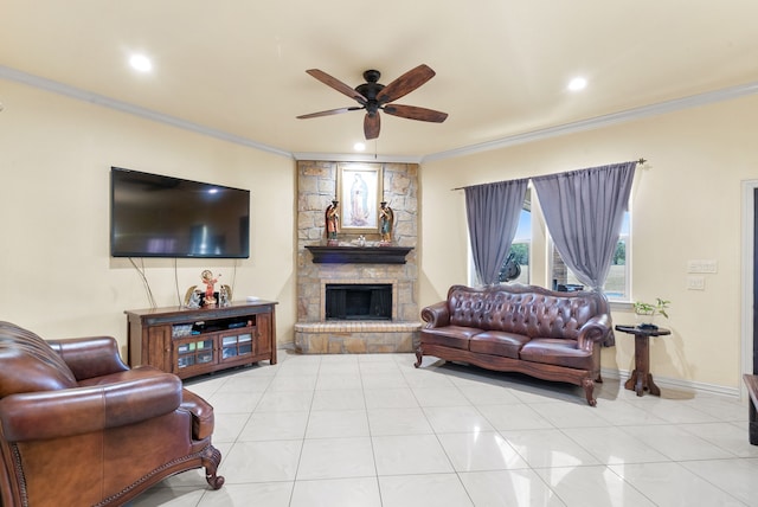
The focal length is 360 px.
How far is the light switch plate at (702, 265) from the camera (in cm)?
358.2
